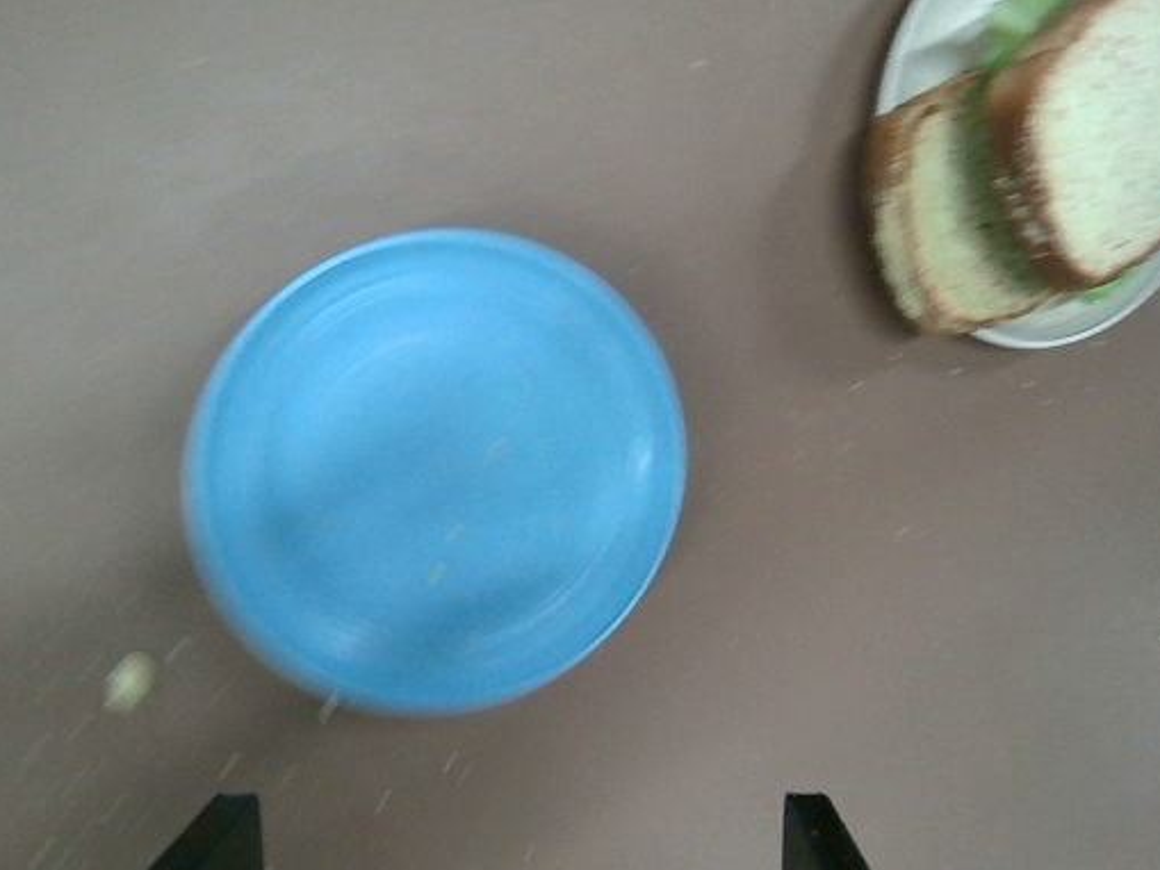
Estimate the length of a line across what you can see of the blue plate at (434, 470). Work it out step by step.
Actual size ~ 20.1 cm
Opposite edges: (266, 303), (602, 640)
Size in the image = sqrt((602 - 266)**2 + (640 - 303)**2) = 476 px
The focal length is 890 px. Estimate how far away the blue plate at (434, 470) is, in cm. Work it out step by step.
Depth = focal length * actual size / size in the image = 890 * 20.1 / 476 = 37.6 cm
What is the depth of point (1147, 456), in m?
0.501
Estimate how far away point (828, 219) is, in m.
0.409
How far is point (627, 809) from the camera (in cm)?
45.2
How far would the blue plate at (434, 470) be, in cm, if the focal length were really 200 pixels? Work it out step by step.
Depth = focal length * actual size / size in the image = 200 * 20.1 / 476 = 8.4 cm
